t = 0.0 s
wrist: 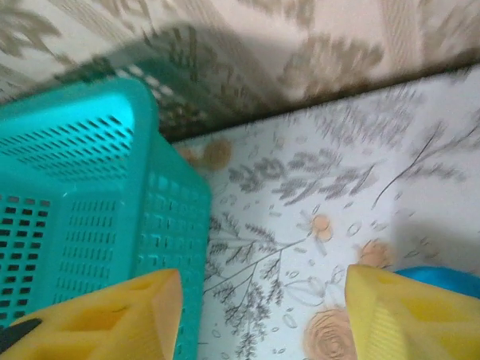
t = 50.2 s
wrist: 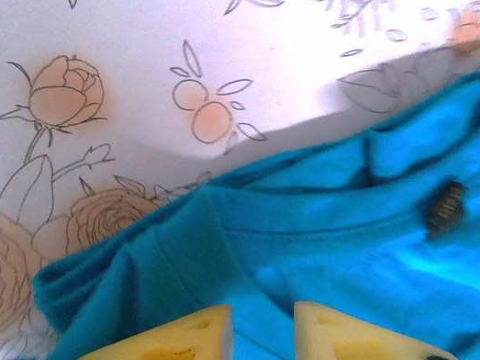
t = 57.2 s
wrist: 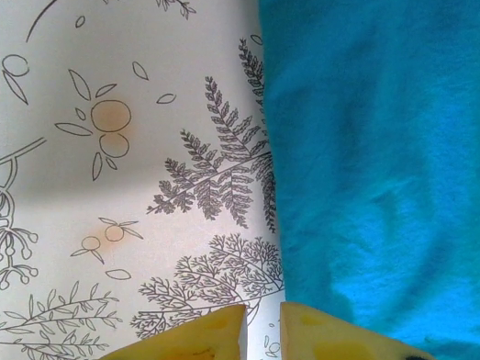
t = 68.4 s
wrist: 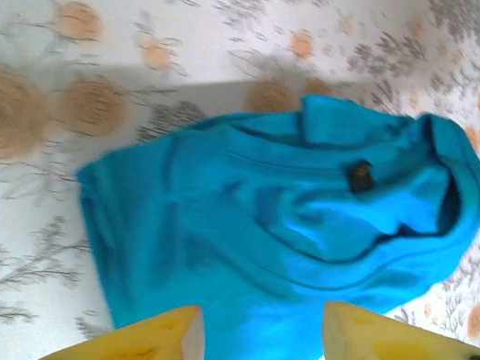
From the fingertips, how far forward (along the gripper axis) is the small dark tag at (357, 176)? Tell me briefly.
104 millimetres or so.
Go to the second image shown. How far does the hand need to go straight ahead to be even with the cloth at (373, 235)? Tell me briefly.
Something like 29 millimetres.
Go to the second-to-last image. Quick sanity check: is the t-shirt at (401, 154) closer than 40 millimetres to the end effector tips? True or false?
False.
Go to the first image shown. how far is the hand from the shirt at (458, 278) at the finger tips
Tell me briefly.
roughly 114 millimetres
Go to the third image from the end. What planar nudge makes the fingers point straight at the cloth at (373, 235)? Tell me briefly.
36 millimetres right and 8 millimetres up.
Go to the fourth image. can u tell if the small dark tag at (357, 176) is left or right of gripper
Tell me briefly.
Right, I think.
